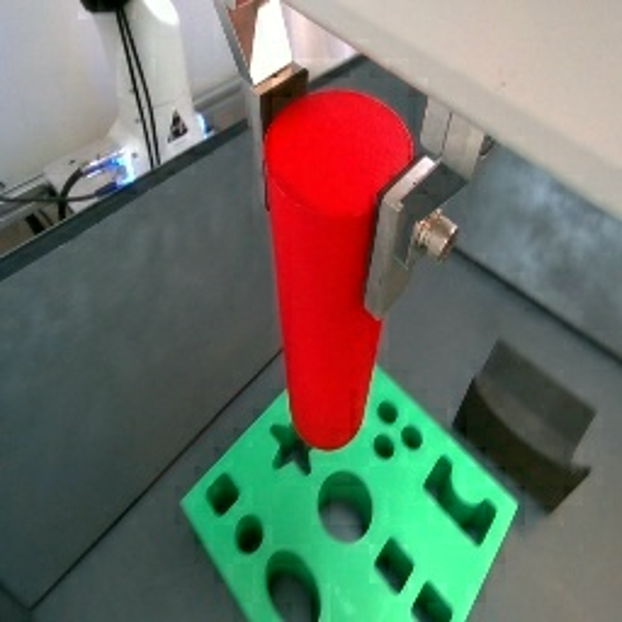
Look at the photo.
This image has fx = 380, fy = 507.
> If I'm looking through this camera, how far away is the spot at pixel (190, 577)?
about 370 mm
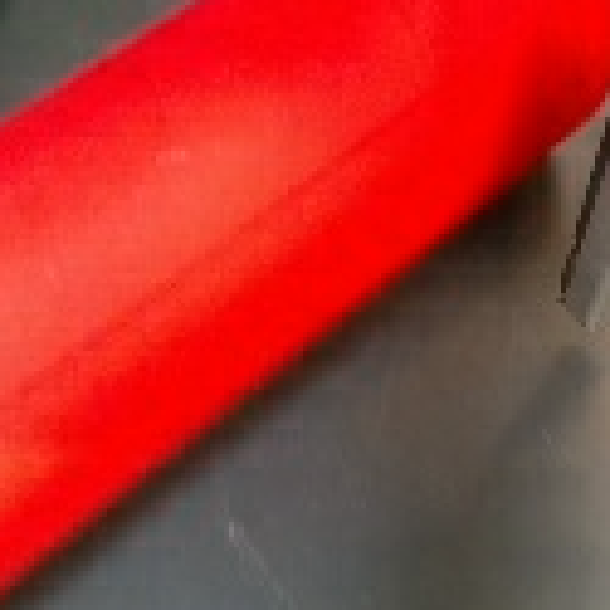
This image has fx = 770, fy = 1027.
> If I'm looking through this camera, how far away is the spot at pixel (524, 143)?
about 132 mm
